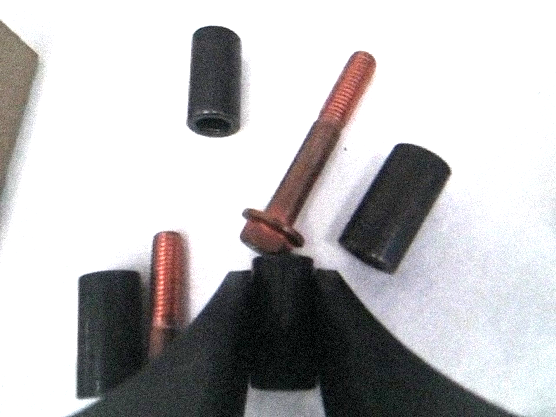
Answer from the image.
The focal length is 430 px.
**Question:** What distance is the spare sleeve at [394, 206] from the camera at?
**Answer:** 113 mm or so.

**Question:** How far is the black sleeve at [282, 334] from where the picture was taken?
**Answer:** I'd say 105 mm.

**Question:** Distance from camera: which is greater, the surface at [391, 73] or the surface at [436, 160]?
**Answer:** I think the surface at [391, 73].

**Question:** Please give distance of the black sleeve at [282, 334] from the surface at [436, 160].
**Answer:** ~60 mm

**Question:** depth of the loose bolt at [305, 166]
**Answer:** Approximately 124 mm.

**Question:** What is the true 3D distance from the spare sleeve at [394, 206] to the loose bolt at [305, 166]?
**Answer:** Looks like 28 mm.

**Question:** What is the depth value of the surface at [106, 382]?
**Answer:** It's about 114 mm away.

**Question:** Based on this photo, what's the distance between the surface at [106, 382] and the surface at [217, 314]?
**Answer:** ~47 mm

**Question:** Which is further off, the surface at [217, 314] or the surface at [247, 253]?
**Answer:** The surface at [247, 253] lies farther out.

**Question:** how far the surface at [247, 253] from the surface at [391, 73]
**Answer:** I'd say 73 mm.

